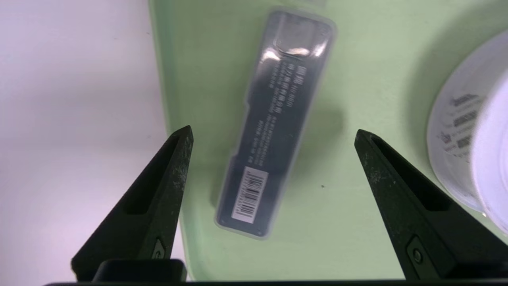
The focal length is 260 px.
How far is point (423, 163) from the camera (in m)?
0.143
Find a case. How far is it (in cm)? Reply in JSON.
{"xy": [278, 123], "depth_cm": 14.2}
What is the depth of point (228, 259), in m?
0.176
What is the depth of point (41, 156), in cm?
17.7
